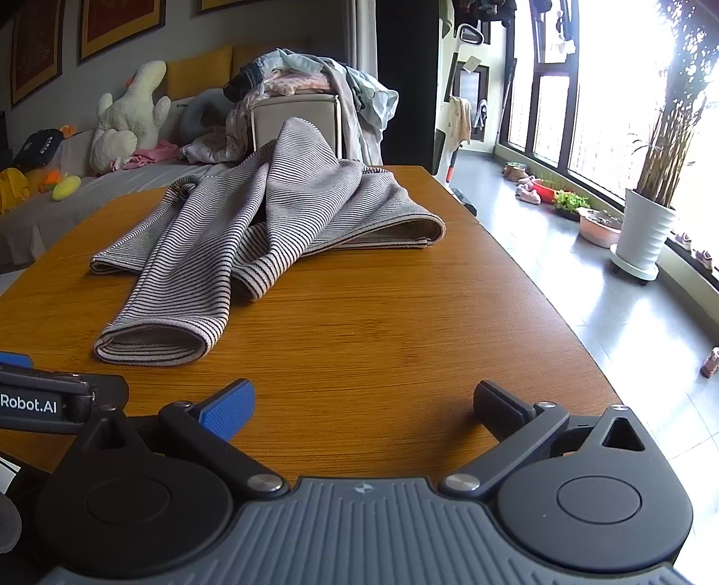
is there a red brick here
No.

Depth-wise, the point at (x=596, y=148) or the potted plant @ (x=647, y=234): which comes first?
The potted plant @ (x=647, y=234).

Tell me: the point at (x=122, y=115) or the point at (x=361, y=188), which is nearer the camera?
The point at (x=361, y=188).

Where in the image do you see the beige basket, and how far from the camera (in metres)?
(x=271, y=118), 0.785 m

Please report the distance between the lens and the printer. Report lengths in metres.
I don't see the printer anywhere in the frame.

